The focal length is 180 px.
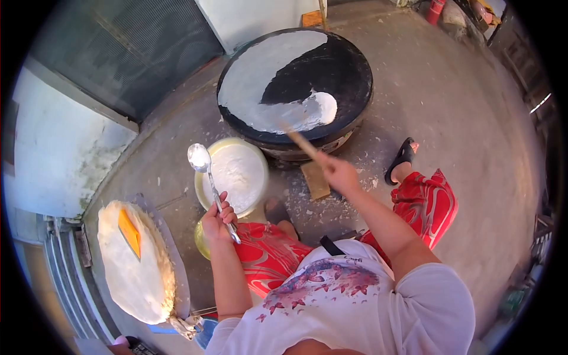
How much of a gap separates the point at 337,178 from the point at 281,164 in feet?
1.227

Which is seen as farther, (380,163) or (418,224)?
(380,163)

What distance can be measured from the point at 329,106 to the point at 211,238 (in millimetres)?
483

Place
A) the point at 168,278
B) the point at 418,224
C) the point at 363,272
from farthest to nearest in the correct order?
the point at 168,278, the point at 418,224, the point at 363,272

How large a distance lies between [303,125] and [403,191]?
42.3 centimetres

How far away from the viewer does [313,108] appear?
0.545 metres

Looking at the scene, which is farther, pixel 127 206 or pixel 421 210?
pixel 127 206

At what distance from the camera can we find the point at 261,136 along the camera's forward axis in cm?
56.8

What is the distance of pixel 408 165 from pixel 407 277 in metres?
0.627

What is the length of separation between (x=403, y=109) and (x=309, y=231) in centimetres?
82.6

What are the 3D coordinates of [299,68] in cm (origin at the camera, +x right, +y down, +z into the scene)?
(5.9, -36.0, 59.3)

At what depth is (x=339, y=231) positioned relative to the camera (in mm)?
736

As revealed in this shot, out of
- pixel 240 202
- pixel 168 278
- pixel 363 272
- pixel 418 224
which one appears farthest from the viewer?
pixel 240 202

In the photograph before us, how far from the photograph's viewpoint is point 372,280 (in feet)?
0.734

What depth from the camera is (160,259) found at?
427mm

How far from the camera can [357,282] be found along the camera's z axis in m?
0.226

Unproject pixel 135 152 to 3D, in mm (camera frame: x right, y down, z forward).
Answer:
(-1114, -117, 1041)

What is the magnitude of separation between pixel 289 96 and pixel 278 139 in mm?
154

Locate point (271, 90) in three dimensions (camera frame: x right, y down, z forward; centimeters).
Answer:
(-4.1, -26.8, 59.0)

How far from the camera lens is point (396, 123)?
815 millimetres

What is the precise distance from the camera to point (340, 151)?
80.9cm

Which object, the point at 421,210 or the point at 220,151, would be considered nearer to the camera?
the point at 421,210

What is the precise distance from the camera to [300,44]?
63.2cm
